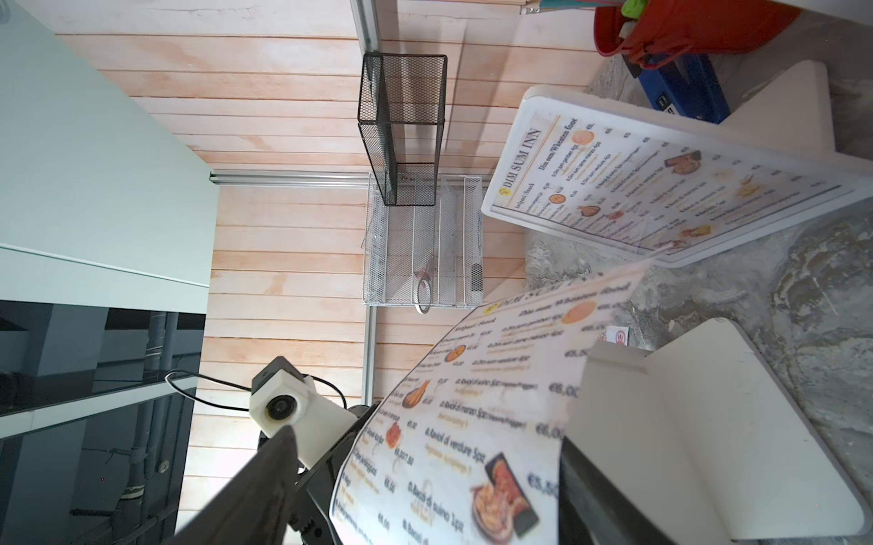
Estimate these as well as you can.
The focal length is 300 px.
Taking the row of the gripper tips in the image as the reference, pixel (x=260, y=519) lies below it.
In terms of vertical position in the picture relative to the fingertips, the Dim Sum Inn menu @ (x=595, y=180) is further up.
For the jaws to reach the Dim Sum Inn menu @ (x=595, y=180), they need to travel 145 millimeters to the right, 36 millimeters up and 195 millimeters forward.
